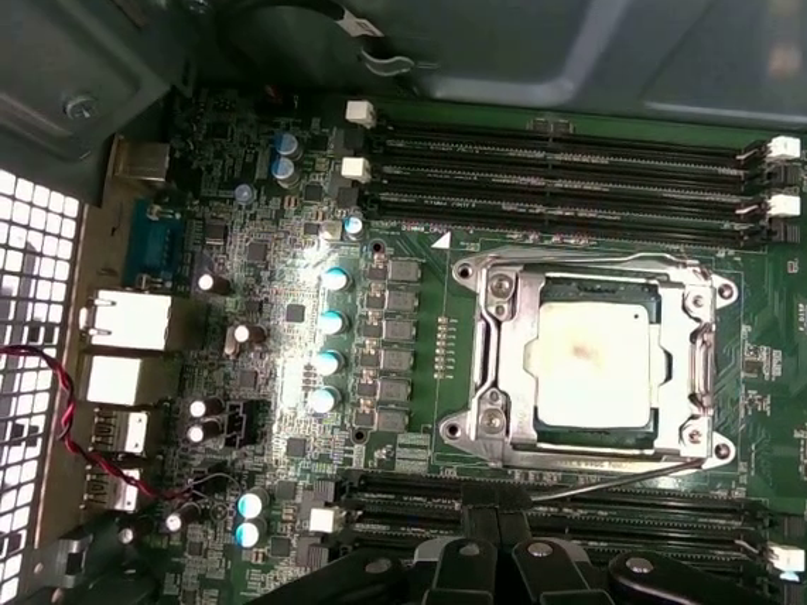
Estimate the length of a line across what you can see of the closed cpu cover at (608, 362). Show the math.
True span ≈ 8.3 cm
Edge pixels: (473, 356), (714, 368)
Span in the image = √((714 − 473)² + (368 − 356)²) = 241 px
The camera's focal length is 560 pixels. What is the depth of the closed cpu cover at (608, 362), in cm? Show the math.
Distance = focal length × true span / span in the image = 560 × 8.3 / 241 = 19.3 cm
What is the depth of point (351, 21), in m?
0.17
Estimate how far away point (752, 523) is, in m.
0.18
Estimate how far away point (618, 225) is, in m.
0.20
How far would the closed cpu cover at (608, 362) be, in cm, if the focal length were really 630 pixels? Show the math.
Distance = focal length × true span / span in the image = 630 × 8.3 / 241 = 21.7 cm
